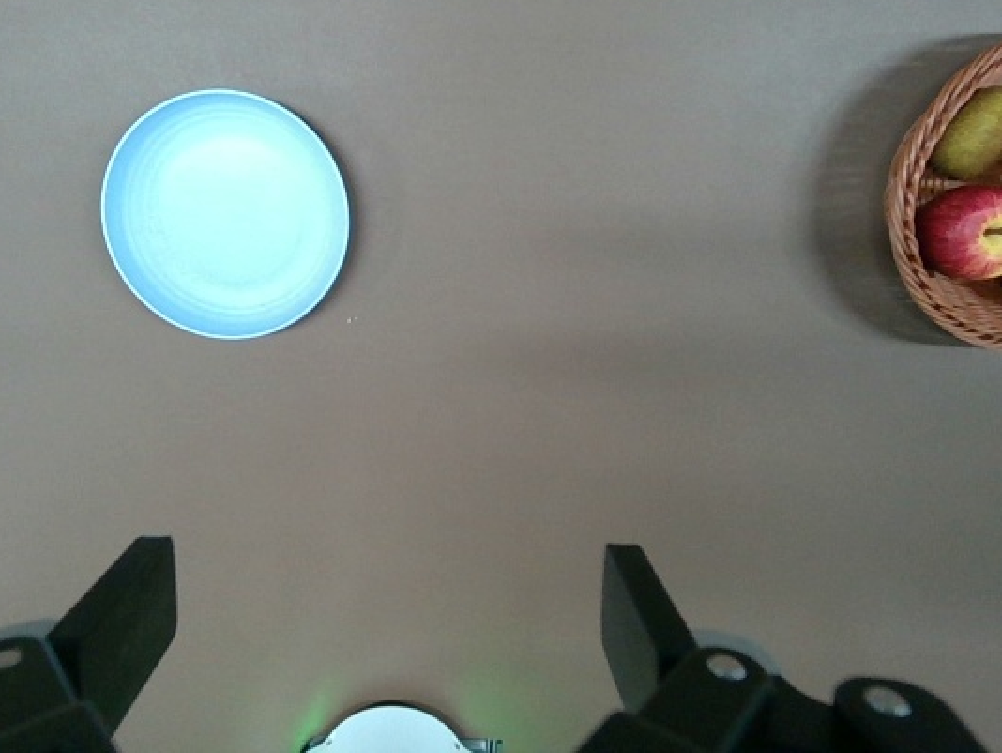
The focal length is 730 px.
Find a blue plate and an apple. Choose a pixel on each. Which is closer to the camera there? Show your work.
Blue plate: at (227, 216), depth ≈ 59.7 cm
Apple: at (974, 233), depth ≈ 52.8 cm
Depths: 52.8 < 59.7
Answer: apple
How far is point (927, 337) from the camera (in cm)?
62.1
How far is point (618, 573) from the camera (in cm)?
13.8
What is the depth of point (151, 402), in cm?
64.0
